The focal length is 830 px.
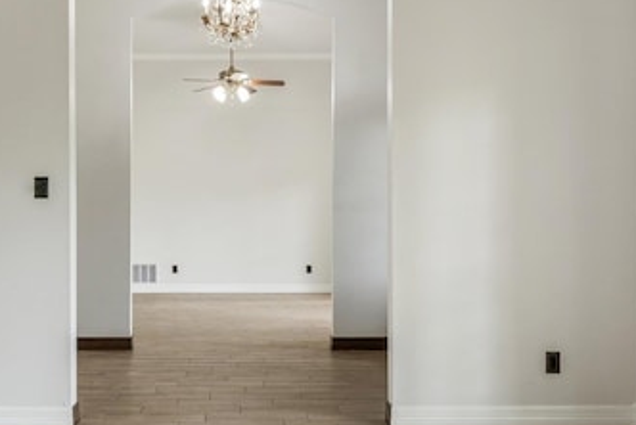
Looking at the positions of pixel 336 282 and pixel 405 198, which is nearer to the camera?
pixel 405 198

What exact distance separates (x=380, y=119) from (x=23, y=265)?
13.3 ft

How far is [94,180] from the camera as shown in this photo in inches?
296

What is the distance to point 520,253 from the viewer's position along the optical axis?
4.83m

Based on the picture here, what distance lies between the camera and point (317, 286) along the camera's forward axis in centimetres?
1324

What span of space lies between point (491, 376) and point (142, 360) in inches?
128

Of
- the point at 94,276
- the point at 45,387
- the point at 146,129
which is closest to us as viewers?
the point at 45,387

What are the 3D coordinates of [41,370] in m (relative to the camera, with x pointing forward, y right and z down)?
(4.58, -1.58, 0.90)

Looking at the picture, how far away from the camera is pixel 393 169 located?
4742 millimetres

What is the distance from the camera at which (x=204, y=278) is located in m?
13.1

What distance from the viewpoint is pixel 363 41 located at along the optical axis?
7637mm

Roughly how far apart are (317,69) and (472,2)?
27.9ft

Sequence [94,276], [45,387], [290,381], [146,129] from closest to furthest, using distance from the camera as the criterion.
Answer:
[45,387]
[290,381]
[94,276]
[146,129]

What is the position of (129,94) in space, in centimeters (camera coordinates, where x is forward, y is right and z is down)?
(764, -178, -111)

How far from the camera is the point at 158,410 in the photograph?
5119 millimetres

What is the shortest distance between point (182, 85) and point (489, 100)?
881cm

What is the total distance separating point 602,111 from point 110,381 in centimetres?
381

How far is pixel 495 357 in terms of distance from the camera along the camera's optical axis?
15.8 feet

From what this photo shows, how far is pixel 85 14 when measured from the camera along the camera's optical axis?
7.46m

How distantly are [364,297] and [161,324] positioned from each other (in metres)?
2.71

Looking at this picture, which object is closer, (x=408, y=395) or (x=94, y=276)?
(x=408, y=395)

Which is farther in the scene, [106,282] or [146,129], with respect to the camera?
[146,129]

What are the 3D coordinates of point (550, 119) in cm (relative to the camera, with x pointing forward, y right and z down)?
(484, 131, -53)
